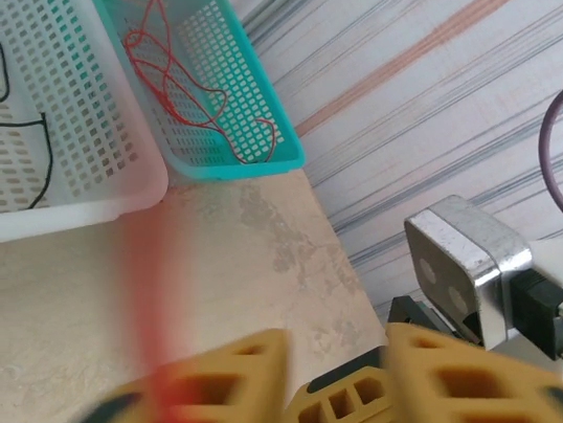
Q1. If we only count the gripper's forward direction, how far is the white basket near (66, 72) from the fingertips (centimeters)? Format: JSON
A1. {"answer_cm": 31.8}

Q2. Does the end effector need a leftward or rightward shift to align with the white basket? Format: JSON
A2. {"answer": "left"}

